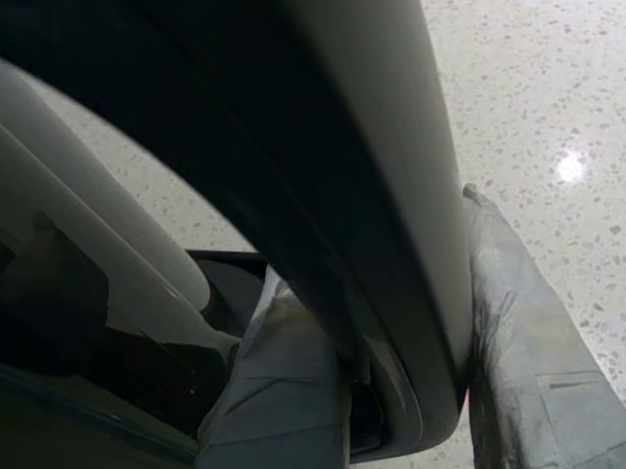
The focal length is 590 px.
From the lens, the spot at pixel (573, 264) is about 24.8 cm away.
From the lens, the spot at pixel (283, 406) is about 7.6 cm away.
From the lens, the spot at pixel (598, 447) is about 6.5 cm away.
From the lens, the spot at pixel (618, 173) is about 26.5 cm away.
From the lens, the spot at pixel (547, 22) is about 32.2 cm away.
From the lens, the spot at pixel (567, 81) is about 29.8 cm away.
